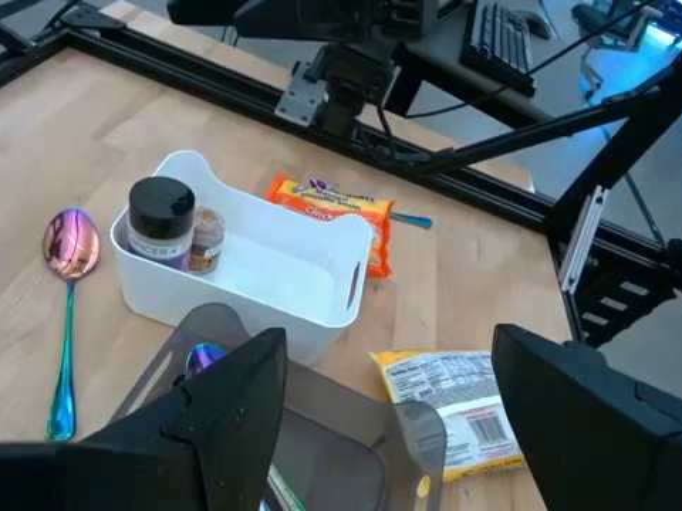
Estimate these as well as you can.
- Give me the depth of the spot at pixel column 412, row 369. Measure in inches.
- About 16.1 in.
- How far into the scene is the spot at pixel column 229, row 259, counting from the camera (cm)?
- About 45.2 cm.
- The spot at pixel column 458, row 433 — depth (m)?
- About 0.372 m.
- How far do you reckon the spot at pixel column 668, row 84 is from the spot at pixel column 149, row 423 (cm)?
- About 65.5 cm.
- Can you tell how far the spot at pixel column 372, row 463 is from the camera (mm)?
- About 363 mm.
